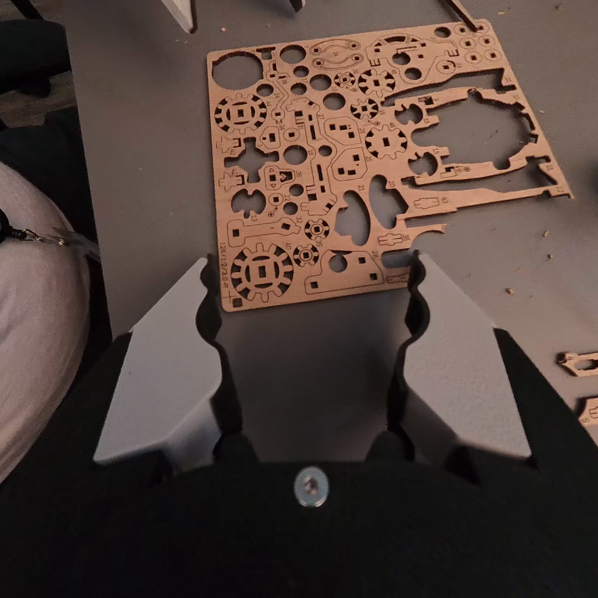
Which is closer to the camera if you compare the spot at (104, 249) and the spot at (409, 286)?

The spot at (409, 286)

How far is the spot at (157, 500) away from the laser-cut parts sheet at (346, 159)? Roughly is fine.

0.16 m

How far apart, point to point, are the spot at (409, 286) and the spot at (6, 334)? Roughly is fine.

0.24 m

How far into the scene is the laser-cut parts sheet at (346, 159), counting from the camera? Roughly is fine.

0.16 m

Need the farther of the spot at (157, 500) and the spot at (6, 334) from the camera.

The spot at (6, 334)

